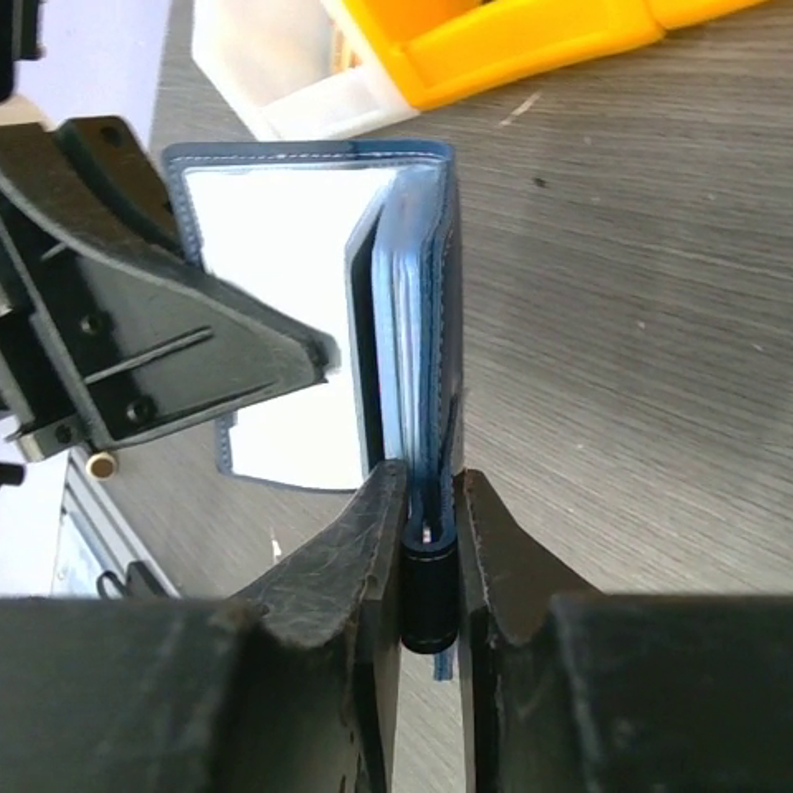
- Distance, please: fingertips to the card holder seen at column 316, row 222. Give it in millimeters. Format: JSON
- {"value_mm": 77}
